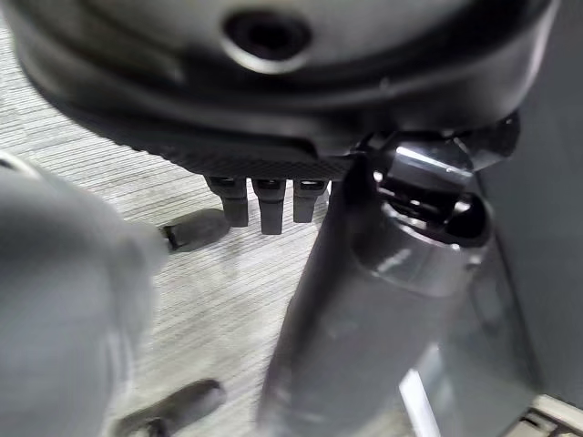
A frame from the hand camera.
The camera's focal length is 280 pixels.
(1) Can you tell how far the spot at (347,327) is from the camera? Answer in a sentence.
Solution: The distance between the lens and the spot at (347,327) is 0.068 metres.
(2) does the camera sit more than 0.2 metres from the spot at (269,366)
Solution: no
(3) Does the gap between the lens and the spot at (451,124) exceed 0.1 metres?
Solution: no
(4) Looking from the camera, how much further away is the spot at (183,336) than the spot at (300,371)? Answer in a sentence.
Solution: From the viewpoint, the spot at (183,336) is farther than the spot at (300,371) by approximately 0.489 metres.
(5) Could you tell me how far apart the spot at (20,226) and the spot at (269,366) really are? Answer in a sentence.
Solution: From the spot at (20,226) to the spot at (269,366) it is 0.149 metres.
